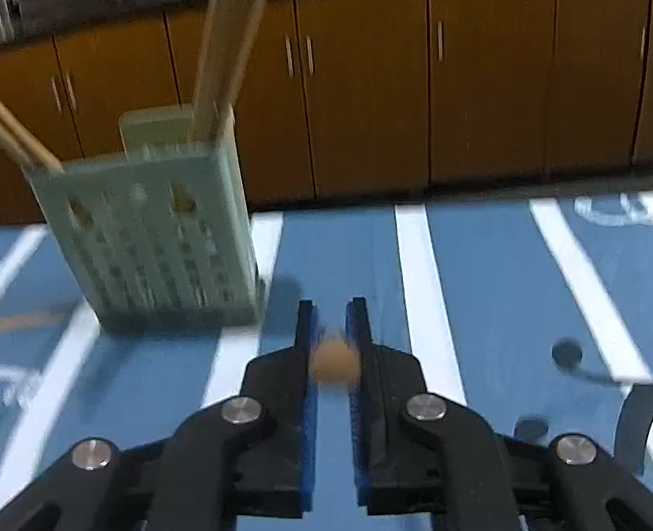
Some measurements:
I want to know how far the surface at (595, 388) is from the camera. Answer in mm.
270 millimeters

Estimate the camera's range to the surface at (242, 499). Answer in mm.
74 millimeters

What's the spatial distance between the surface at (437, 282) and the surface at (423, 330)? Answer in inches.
2.1 inches

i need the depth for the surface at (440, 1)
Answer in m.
1.220 meters

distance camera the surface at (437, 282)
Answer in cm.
37.1 centimeters

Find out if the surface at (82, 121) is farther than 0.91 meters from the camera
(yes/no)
yes

